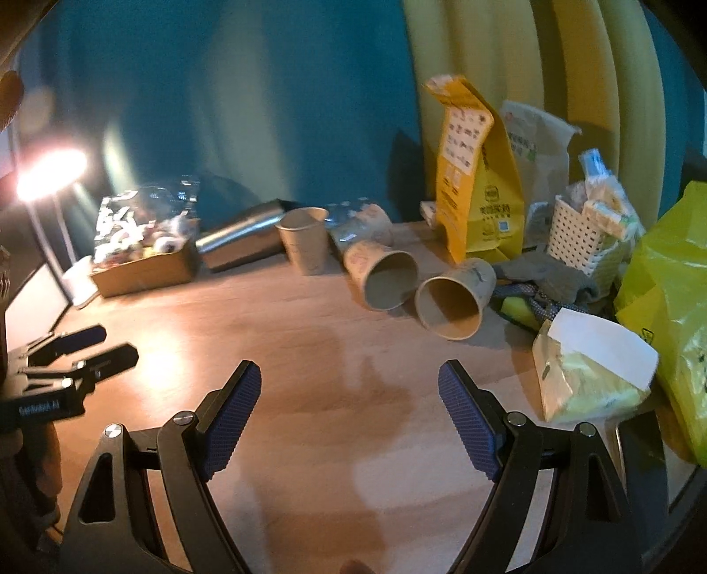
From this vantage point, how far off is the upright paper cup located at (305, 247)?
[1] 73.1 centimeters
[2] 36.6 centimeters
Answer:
[2]
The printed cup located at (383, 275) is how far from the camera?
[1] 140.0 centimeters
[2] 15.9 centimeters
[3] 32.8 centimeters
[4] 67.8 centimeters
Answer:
[3]
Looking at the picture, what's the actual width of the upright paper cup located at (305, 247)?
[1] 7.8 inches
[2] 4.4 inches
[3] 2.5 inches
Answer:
[3]
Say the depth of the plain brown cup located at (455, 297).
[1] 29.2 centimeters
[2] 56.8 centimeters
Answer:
[1]
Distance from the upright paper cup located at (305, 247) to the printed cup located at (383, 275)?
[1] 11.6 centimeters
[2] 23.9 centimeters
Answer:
[1]
